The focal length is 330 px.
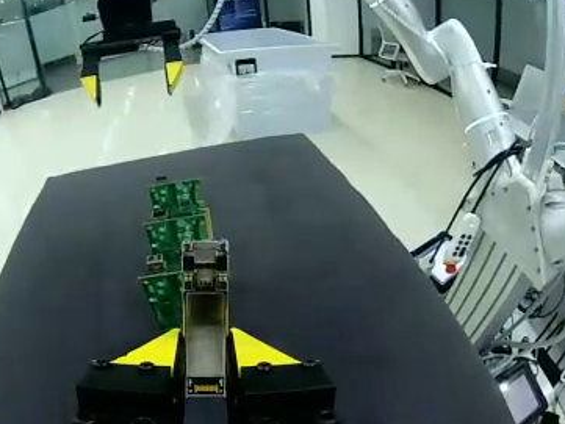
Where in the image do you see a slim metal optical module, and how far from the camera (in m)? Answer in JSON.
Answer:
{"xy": [207, 316], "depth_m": 0.107}

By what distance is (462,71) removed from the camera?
2.148 feet

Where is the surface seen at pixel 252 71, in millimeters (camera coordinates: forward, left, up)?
(2315, 191, 1057)

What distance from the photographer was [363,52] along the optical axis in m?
5.268

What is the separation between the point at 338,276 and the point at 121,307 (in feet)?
1.017

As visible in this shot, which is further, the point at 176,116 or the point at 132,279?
the point at 176,116

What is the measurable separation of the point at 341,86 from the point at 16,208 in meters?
4.052

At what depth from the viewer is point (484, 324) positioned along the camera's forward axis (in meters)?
0.688

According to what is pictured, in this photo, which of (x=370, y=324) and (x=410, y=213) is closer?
(x=370, y=324)

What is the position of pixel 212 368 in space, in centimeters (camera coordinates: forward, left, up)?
(10.0, 2.2, -5.3)

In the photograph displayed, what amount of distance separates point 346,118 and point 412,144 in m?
0.783

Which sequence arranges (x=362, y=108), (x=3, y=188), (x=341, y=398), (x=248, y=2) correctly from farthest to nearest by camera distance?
1. (x=248, y=2)
2. (x=362, y=108)
3. (x=3, y=188)
4. (x=341, y=398)

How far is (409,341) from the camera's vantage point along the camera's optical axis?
0.371 m

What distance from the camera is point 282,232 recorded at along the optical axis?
0.544m

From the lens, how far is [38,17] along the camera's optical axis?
11.960 ft

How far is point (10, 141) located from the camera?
3.075 metres

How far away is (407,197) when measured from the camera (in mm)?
2114

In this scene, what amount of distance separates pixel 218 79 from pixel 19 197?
1.965 metres
